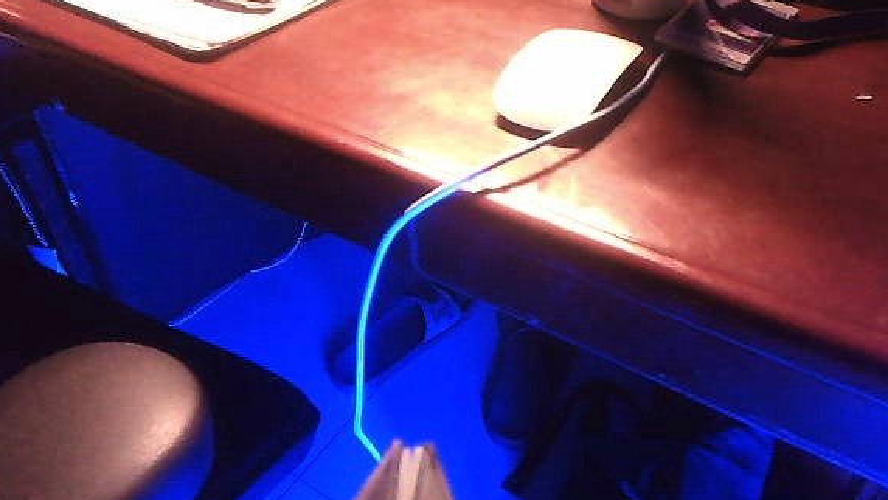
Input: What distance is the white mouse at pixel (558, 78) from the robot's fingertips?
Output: 0.305m
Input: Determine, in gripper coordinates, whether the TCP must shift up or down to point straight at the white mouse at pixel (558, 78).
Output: down
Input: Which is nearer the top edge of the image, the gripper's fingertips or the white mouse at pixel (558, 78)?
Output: the white mouse at pixel (558, 78)
